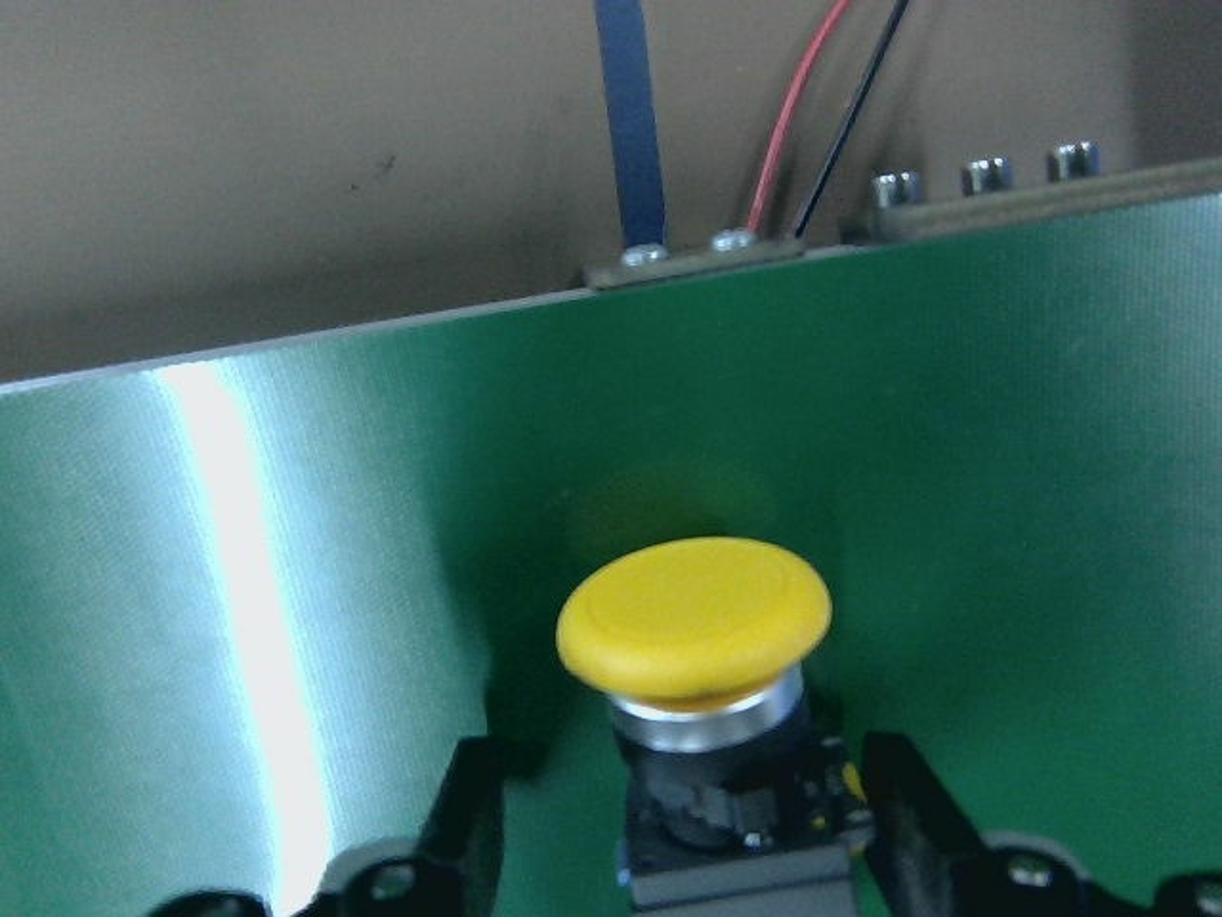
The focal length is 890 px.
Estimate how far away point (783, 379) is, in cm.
14.3
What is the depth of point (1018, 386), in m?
0.14
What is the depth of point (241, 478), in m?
0.14
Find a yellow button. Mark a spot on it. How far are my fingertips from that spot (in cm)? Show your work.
Where the fingertips would meet: at (680, 778), depth ≈ 16.0 cm
Yellow button: at (684, 625), depth ≈ 12.3 cm
Ahead = object depth - fingertip depth = 12.3 - 16.0 = -3.7 cm
Right of the fingertips ≈ -0.2 cm
Down from the fingertips ≈ -3.5 cm
Straight-line distance = sqrt(ahead^2 + right^2 + down^2) = sqrt((-3.7)^2 + (-0.2)^2 + (-3.5)^2) = 5.1 cm
